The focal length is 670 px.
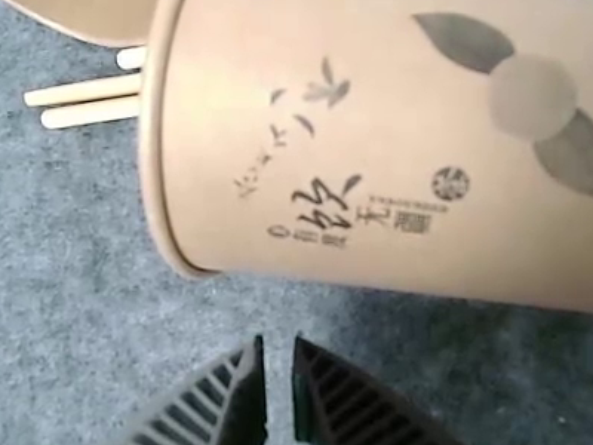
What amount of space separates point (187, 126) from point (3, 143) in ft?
0.383

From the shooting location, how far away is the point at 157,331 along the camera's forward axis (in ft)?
0.530

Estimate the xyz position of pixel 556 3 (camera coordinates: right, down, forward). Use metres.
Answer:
(0.037, -0.031, 0.097)

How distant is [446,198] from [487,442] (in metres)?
0.066

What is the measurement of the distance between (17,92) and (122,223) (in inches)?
2.19

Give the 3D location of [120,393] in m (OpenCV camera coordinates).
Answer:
(-0.042, 0.041, 0.159)

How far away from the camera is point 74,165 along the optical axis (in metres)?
0.183

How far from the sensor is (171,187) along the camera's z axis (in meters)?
0.101

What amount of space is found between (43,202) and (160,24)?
0.334ft

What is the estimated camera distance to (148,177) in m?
0.100

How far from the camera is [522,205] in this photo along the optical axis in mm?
91

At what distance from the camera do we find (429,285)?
10.5cm

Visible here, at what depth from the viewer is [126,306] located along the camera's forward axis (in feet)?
0.545

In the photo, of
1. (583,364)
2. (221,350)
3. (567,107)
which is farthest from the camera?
(221,350)

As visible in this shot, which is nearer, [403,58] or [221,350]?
[403,58]

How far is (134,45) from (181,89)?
96 mm

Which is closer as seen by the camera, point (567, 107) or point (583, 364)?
point (567, 107)

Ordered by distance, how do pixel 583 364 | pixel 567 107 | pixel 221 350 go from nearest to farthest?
pixel 567 107 → pixel 583 364 → pixel 221 350

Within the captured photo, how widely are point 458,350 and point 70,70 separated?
0.131m

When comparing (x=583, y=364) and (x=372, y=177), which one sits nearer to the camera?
(x=372, y=177)

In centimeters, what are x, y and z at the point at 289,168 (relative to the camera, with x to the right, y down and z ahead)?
(-0.1, -0.8, 9.5)

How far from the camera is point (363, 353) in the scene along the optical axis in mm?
146

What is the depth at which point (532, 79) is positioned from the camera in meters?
0.090
